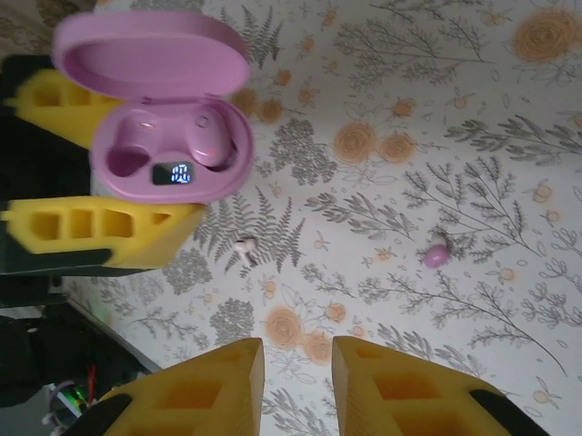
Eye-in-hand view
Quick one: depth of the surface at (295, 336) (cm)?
34.4 cm.

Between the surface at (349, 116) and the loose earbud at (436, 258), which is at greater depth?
The surface at (349, 116).

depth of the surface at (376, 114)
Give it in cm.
33.8 cm.

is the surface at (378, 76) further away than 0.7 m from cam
No.

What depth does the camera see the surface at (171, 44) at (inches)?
4.5 in.

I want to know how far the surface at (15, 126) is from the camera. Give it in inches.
6.0 in.

